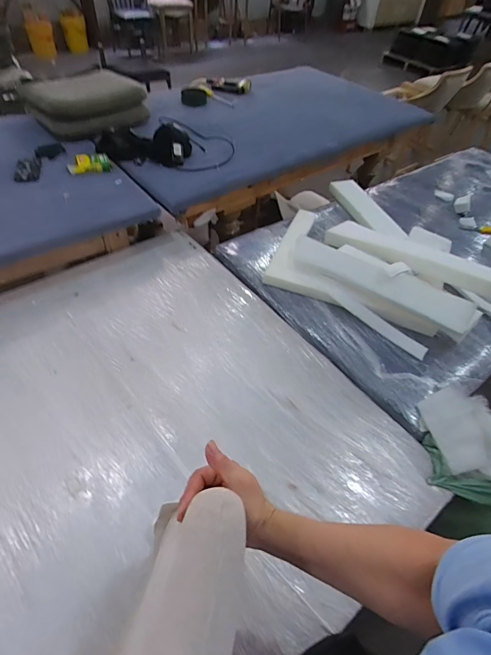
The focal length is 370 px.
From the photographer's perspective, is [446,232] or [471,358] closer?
[471,358]

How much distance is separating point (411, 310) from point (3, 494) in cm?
110.5

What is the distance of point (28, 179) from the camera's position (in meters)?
1.310

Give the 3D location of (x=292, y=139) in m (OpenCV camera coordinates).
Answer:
(0.199, -0.795, 1.557)

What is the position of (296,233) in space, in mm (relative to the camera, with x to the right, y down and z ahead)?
(175, -324, 1273)

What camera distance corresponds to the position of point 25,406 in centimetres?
86.2

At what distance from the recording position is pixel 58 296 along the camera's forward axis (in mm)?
1142

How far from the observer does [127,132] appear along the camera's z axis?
1486 millimetres

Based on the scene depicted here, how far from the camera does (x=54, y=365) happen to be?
0.963m

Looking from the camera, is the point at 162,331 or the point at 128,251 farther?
the point at 128,251

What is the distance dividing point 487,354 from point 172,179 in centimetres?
122.7

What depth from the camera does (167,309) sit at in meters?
1.122

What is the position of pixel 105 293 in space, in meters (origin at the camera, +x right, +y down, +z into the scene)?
(-0.443, -0.108, 1.169)

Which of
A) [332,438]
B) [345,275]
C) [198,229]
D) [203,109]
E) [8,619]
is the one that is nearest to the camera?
[8,619]

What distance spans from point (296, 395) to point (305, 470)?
7.38 inches

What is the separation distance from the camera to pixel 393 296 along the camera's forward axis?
43.16 inches

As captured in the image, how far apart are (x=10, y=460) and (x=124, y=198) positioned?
2.995 ft

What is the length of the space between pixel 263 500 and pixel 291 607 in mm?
369

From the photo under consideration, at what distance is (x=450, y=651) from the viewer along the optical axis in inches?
9.38

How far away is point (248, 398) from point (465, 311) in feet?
2.148

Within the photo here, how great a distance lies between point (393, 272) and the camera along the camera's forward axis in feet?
3.659

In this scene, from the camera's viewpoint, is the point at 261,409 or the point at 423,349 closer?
the point at 261,409

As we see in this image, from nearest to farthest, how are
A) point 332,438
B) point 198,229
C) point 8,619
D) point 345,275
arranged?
1. point 8,619
2. point 332,438
3. point 345,275
4. point 198,229
